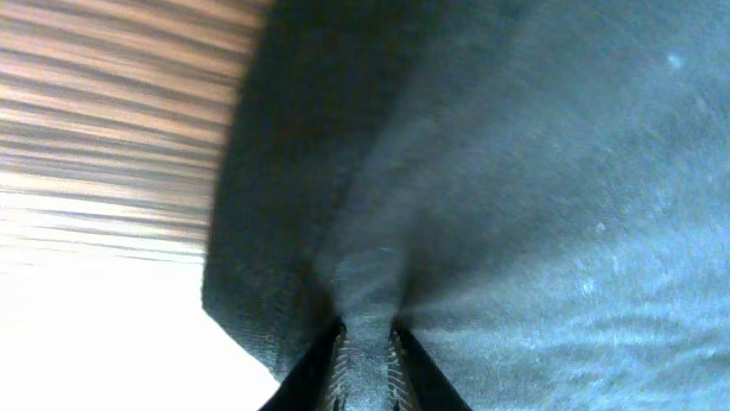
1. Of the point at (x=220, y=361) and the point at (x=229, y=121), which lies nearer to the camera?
The point at (x=229, y=121).
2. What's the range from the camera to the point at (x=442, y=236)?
78 mm.
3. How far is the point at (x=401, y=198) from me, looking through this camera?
72 mm.
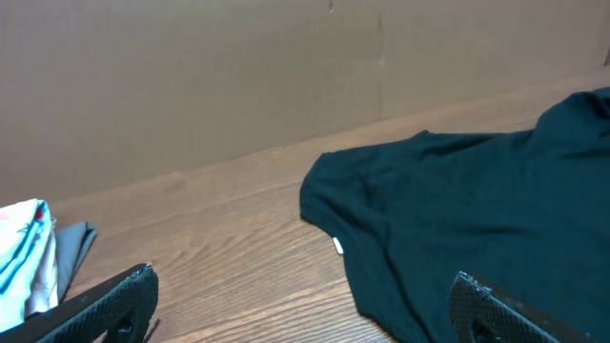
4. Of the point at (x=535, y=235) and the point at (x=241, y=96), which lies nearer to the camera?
The point at (x=535, y=235).
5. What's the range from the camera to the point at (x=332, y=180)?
472 mm.
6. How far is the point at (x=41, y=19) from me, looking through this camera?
428 mm.
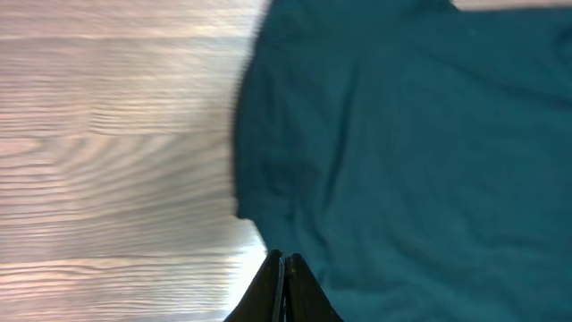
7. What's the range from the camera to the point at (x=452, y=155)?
313 mm.
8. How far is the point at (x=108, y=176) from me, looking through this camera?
283 mm.
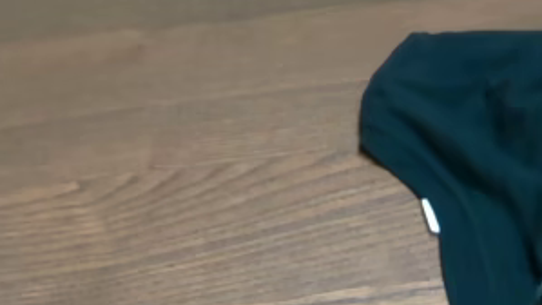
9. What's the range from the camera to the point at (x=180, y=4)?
590 mm.
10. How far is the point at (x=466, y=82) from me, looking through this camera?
455 mm.
